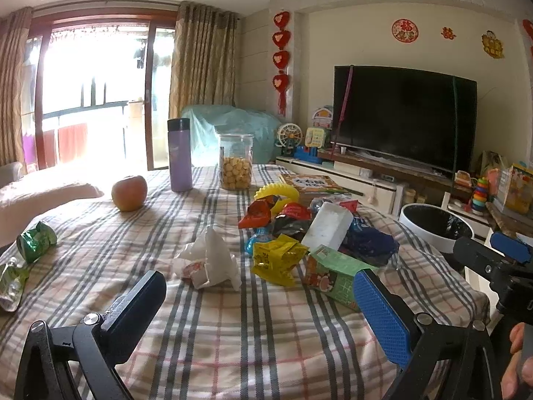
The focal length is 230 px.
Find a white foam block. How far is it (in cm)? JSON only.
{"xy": [328, 227], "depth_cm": 31.2}
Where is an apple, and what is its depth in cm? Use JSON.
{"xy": [128, 192], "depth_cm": 45.2}
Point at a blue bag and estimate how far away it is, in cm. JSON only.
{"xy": [370, 242], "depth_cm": 30.1}
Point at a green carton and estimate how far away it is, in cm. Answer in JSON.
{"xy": [330, 272], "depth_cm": 25.4}
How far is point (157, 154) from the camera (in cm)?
254.5
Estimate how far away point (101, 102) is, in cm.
283.2
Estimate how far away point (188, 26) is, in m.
1.96
